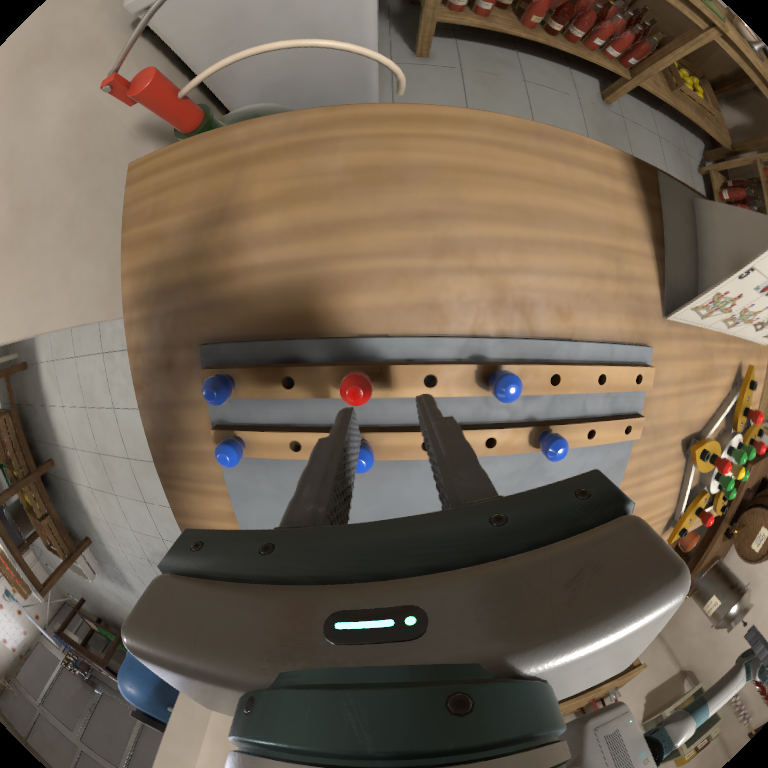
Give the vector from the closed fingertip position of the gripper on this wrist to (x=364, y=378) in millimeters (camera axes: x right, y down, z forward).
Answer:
(-17, -27, 19)

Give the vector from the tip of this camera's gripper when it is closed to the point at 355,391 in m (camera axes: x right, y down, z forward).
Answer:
(-0.023, -0.017, 0.014)

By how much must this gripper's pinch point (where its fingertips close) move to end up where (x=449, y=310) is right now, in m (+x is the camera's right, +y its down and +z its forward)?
(0.055, -0.087, 0.053)

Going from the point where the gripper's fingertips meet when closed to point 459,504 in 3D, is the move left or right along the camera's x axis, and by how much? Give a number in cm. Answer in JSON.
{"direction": "right", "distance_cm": 2.1}

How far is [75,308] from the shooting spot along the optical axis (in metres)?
0.375

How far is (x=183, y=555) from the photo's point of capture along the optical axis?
2.55 inches

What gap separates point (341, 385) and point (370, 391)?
0.072 ft

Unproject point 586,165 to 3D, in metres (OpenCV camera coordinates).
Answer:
(0.212, -0.229, 0.215)

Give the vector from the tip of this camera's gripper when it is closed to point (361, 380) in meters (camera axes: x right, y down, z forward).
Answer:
(-0.019, -0.025, 0.017)

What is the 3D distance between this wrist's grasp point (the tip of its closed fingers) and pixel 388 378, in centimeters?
5.3

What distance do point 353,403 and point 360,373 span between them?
0.023m

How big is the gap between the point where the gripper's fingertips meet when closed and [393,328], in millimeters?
91

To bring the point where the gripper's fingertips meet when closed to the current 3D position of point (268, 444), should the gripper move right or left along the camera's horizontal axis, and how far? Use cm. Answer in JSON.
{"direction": "left", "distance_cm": 11.0}

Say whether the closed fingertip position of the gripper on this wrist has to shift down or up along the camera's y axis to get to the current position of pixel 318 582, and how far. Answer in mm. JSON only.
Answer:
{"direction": "down", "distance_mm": 21}

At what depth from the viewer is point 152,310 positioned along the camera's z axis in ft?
0.830

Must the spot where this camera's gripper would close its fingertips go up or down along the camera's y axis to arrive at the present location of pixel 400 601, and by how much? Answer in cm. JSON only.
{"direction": "down", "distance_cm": 1.8}

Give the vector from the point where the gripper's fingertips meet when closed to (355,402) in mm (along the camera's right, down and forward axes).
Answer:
(-23, -9, 18)

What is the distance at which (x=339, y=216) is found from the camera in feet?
0.775

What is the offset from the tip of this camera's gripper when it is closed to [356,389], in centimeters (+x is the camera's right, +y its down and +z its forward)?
(-2.2, -1.9, 1.4)

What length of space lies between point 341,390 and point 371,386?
0.022 meters
